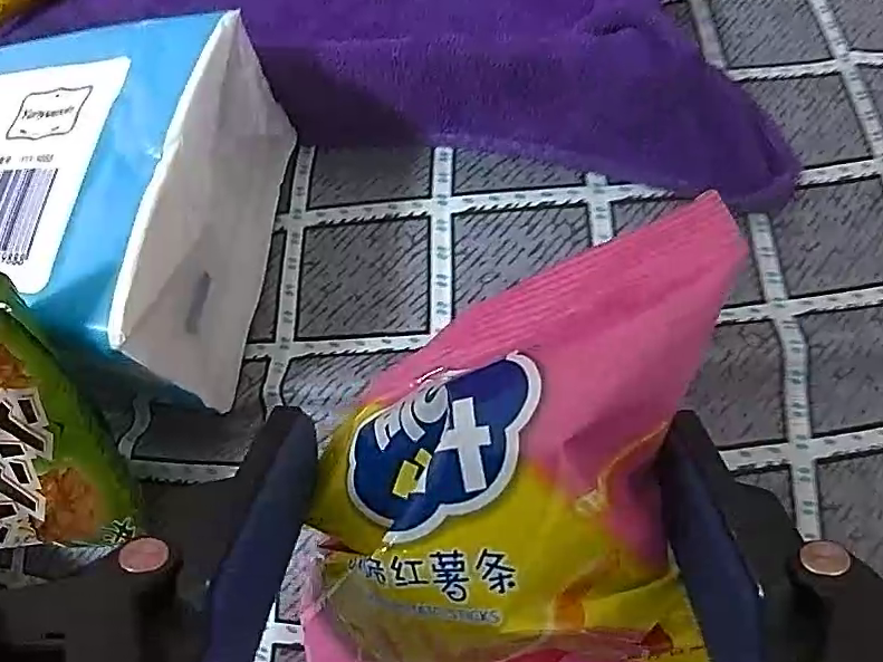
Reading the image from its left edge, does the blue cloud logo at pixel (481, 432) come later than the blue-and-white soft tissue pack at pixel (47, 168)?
yes
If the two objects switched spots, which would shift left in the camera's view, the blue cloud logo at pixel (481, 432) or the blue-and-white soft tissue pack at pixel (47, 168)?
the blue cloud logo
